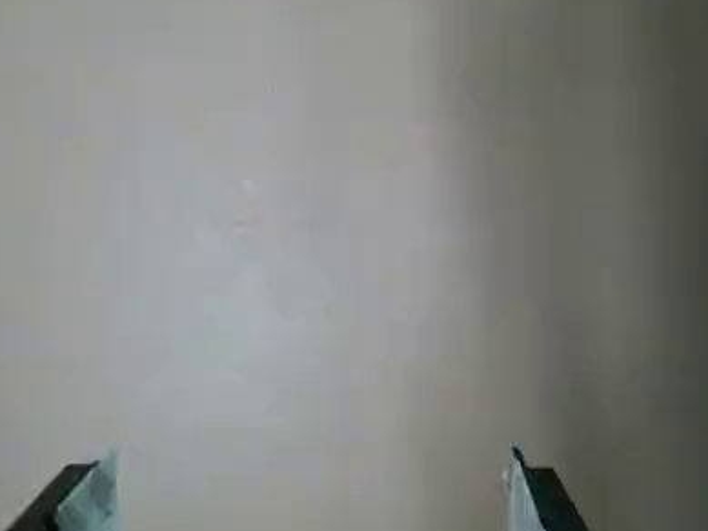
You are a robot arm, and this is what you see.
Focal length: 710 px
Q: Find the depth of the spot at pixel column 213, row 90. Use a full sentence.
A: In this image, the depth of the spot at pixel column 213, row 90 is roughly 0.548 m.
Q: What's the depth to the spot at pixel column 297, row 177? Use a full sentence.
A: Along the camera's viewing axis, the spot at pixel column 297, row 177 is 0.562 m out.
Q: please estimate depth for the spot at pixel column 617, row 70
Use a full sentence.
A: The picture puts the spot at pixel column 617, row 70 at a depth of 0.537 m.
